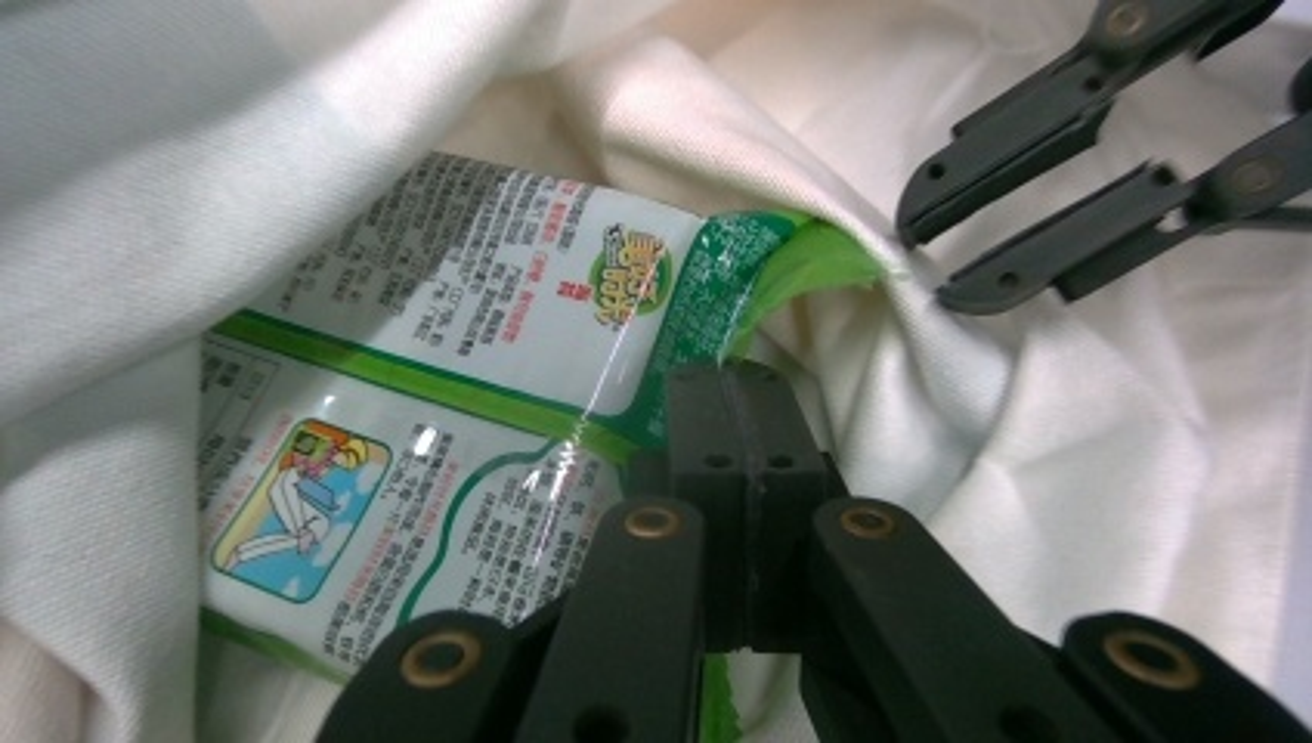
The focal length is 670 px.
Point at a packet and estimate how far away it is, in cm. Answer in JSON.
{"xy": [434, 407], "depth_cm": 12.6}
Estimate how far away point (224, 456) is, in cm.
11.8
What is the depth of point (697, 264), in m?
0.134
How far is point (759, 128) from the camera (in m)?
0.136
